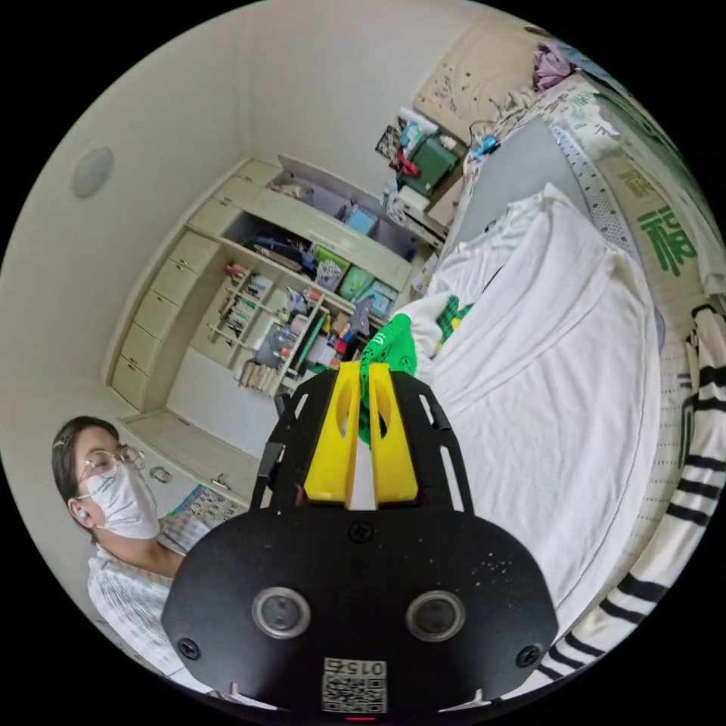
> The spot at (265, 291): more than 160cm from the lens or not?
yes
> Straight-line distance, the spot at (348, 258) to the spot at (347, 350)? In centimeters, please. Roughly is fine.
about 127cm
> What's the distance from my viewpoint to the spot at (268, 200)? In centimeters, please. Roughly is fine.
about 225cm
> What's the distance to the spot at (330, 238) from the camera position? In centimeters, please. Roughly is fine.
about 252cm
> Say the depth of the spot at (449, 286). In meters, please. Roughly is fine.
about 0.68m
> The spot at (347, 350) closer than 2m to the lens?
no
